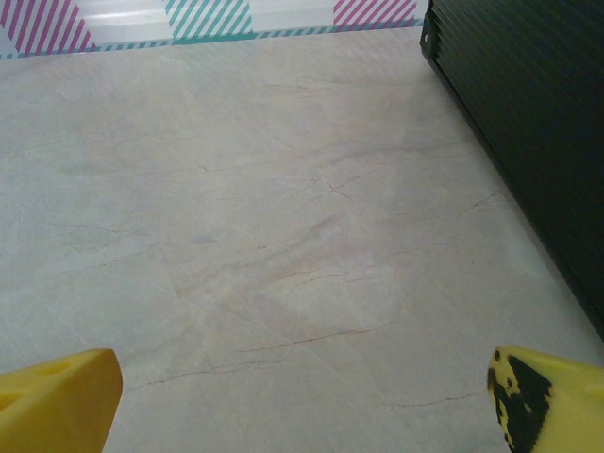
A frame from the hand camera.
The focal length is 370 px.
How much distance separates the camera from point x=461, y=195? Point x=461, y=195 sits about 8.6 in away.
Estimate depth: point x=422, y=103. Looks like 11.1 in.
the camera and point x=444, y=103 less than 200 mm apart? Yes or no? No.
